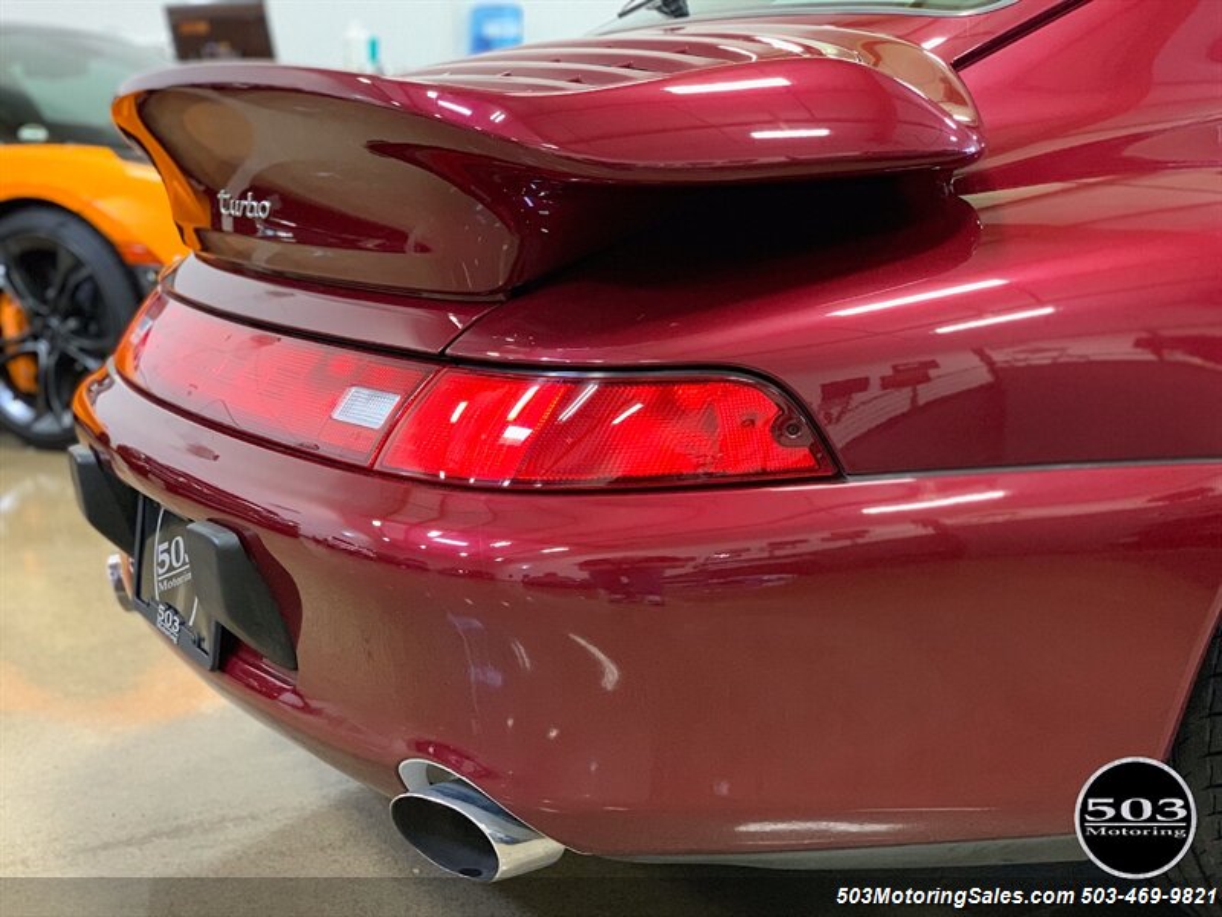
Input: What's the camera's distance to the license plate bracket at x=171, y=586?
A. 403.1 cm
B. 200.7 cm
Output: B
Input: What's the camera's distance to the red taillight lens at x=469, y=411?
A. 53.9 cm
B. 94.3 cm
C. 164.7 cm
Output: C
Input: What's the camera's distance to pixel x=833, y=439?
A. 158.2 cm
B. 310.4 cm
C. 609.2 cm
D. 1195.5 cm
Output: A
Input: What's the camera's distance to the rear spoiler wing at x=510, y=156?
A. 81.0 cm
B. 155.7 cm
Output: B
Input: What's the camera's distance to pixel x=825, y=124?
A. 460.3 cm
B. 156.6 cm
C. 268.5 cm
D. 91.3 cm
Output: B
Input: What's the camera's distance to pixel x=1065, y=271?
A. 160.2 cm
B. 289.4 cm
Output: A
